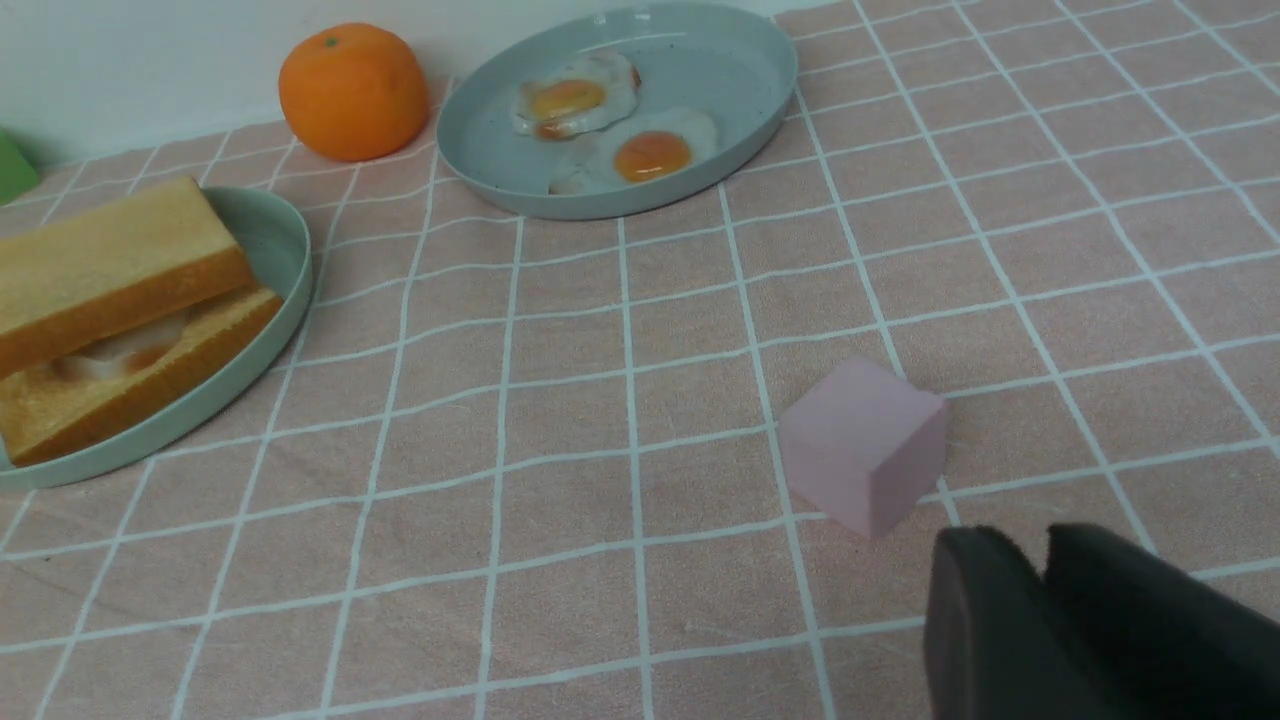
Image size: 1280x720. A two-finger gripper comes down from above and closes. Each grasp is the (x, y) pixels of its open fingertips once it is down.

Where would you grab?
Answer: [[761, 422], [983, 519]]

